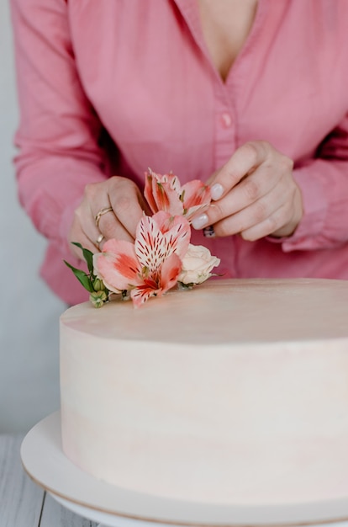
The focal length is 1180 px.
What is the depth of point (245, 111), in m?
1.079
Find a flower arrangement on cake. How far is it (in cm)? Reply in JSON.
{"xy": [153, 247], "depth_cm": 83.3}
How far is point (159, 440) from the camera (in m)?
0.742
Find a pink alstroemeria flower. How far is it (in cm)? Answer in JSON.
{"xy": [145, 258], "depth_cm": 83.4}
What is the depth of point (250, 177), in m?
0.941
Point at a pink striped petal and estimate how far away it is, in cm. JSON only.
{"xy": [150, 243], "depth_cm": 83.1}
